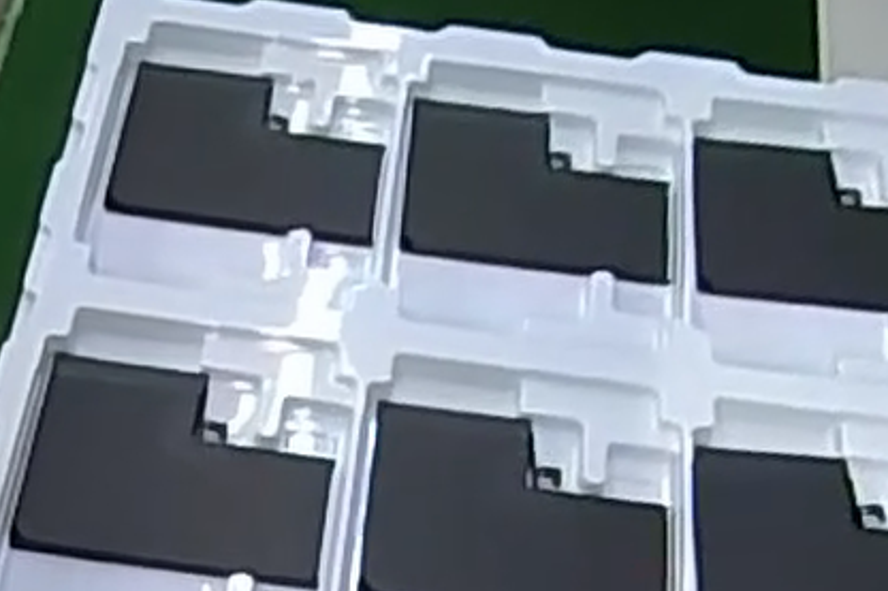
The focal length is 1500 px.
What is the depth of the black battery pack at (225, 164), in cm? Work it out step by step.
Opposite edges: (118, 135), (380, 170)
True size: about 9.1 cm
Size in pixels = sqrt((380 - 118)^2 + (170 - 135)^2) = 264 px
Distance = focal length * true size / size in pixels = 1500 * 9.1 / 264 = 51.7 cm
